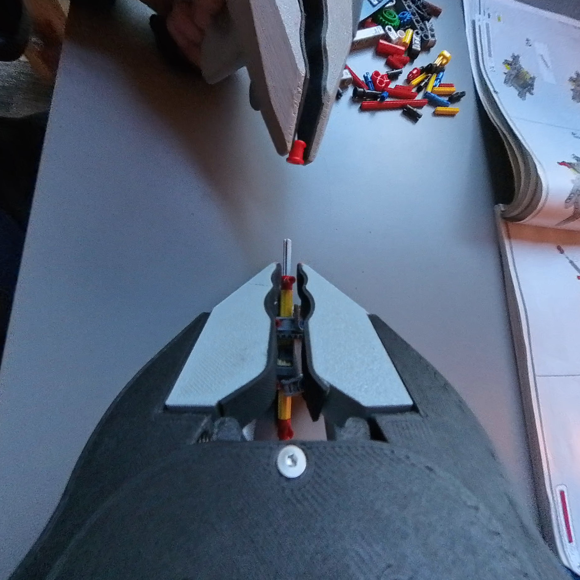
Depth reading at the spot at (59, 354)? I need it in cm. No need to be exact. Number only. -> 14
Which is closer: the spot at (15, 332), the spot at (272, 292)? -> spot at (272, 292)
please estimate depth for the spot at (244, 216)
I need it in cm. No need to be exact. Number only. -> 17
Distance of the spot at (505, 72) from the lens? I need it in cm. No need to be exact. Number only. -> 24
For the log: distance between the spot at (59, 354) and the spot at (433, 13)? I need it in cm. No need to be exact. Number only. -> 41
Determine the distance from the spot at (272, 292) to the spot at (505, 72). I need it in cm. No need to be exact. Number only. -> 33
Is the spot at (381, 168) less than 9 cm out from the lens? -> no
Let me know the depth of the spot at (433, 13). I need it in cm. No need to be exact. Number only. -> 24
